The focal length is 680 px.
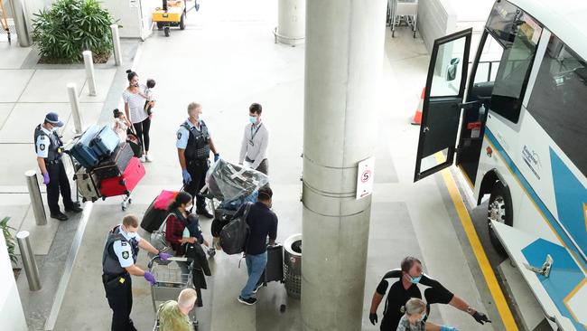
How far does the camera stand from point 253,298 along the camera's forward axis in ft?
27.3

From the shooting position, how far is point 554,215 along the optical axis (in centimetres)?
764

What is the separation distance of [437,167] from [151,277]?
4.47m

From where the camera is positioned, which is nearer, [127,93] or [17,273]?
[17,273]

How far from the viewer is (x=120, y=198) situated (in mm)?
10266

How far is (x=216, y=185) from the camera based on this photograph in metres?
8.84

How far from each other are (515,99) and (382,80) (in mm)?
5351

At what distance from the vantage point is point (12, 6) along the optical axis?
14625 millimetres

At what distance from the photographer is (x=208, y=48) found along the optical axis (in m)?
15.3

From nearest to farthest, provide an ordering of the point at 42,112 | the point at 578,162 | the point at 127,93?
the point at 578,162 < the point at 127,93 < the point at 42,112

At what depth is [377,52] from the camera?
19.6 feet

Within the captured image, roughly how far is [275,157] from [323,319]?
13.9 feet

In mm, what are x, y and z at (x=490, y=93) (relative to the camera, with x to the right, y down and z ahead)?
(2813, -1023, 9664)

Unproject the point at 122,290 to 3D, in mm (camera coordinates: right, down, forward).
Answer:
(-1853, 1354, 7340)

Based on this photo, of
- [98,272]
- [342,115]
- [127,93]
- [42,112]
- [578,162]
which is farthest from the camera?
[42,112]

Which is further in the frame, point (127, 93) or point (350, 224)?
point (127, 93)

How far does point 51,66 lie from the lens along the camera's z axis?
14258 millimetres

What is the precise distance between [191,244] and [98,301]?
5.05ft

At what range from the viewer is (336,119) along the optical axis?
6.14 meters

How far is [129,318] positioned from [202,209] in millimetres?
2389

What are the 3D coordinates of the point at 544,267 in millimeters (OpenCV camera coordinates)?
(2894, 1173, 7828)

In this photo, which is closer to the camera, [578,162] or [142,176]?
[578,162]

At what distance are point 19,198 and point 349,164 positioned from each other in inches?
238
